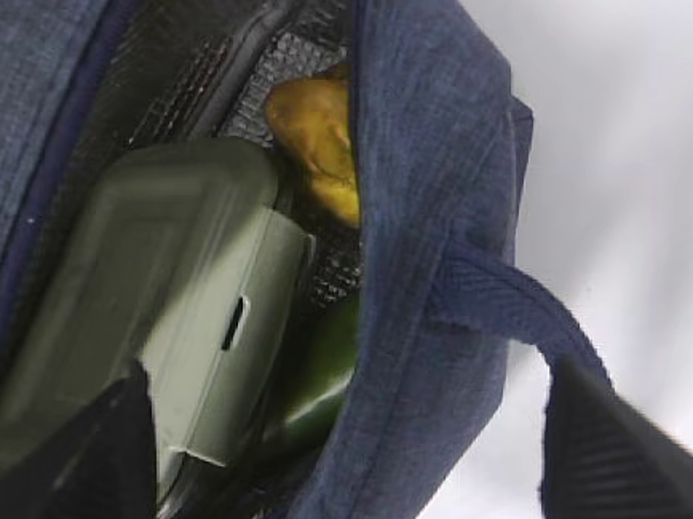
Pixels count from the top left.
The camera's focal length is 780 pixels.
What's the z-distance of pixel 620,435 from the camera?
=> 9.6 centimeters
Tell me how far into the scene pixel 663,77 sits, measured from the camera.
=> 31.4 centimeters
Depth estimate for pixel 673,23, please.
=> 31.4 centimeters
Find the depth of pixel 692,187.
=> 30.8 centimeters
